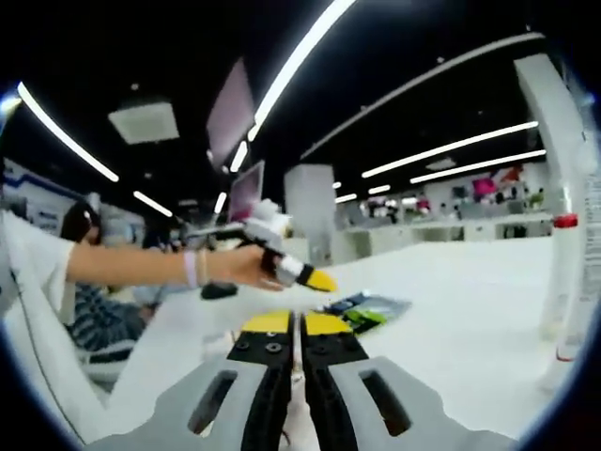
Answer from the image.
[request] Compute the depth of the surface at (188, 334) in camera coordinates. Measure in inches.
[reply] 9.7 inches
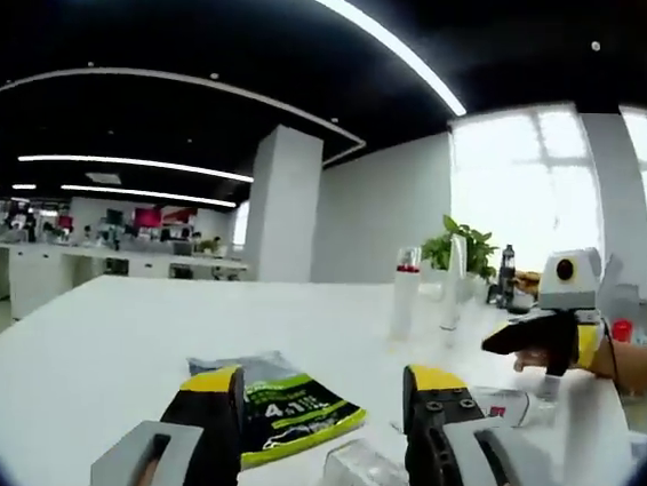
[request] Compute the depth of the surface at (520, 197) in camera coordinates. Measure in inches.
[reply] 68.0 inches
